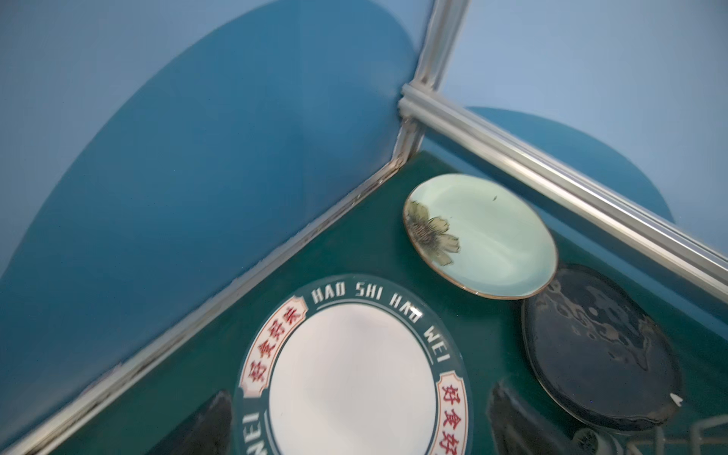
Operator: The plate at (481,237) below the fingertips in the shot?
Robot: No.
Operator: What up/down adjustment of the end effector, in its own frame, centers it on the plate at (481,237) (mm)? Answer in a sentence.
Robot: It's 46 mm down.
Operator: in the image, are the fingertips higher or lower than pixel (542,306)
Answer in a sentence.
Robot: The fingertips are lower in the image.
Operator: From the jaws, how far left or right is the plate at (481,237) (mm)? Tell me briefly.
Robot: For the plate at (481,237): 167 mm right.
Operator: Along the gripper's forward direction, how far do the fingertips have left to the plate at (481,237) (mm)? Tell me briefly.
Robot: About 246 mm, forward only.
